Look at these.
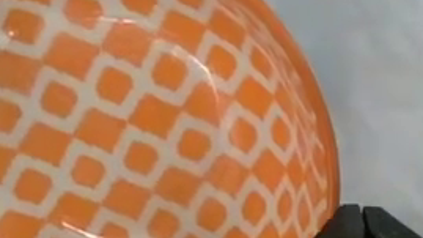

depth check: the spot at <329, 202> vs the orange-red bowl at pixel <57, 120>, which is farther the orange-red bowl at pixel <57, 120>
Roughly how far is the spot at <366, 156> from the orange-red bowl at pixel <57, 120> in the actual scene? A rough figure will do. 0.10 m
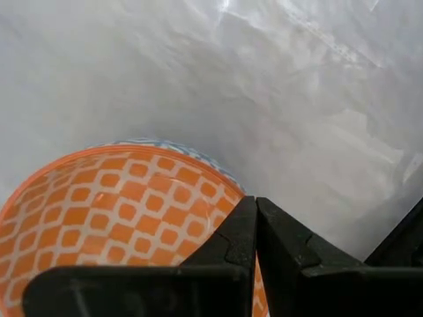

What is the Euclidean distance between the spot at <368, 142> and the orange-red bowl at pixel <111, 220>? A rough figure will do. 0.16 m
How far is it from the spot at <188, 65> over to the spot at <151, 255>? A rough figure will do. 0.11 m
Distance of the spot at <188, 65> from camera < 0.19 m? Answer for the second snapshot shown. yes
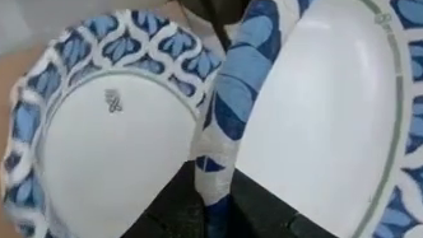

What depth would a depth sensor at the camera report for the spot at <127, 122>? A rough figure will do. 0.28 m
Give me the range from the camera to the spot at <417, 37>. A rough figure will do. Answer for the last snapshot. 0.17 m
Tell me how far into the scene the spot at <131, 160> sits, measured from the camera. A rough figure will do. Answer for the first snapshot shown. 0.17 m
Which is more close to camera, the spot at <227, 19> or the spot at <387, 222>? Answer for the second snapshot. the spot at <227, 19>
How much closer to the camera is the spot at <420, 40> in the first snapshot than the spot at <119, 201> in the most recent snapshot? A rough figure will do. 0.11 m
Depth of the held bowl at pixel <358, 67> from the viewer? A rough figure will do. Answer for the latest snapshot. 0.17 m
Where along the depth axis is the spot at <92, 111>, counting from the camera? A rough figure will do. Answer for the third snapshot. 0.26 m
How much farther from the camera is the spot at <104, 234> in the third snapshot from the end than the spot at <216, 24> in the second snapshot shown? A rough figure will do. 0.02 m
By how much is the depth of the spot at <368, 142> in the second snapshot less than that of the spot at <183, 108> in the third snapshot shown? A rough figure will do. 0.14 m
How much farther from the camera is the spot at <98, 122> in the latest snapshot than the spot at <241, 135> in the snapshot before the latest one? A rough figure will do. 0.10 m
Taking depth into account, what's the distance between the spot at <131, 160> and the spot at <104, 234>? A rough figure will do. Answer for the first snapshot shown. 0.03 m
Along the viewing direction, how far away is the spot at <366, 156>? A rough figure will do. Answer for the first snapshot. 0.17 m
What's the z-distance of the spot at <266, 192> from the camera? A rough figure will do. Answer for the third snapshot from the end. 0.16 m
